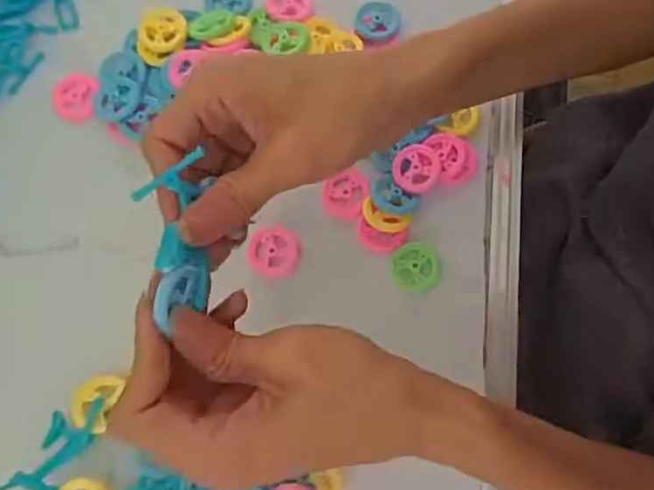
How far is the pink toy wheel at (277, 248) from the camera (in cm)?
34.5
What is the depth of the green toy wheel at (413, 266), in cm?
34.9
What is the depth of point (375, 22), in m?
0.384
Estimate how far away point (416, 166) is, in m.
0.352
